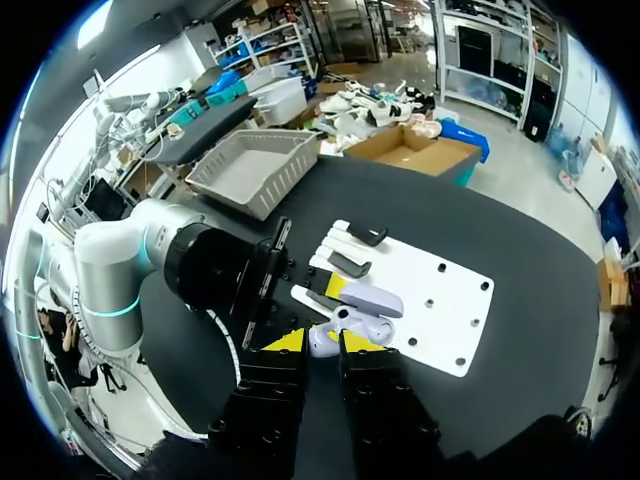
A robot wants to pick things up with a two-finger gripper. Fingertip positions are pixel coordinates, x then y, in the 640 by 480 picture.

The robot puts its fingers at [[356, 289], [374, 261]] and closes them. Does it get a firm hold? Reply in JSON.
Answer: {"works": true}

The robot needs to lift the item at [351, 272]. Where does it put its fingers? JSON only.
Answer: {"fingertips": [[341, 250], [354, 286]]}

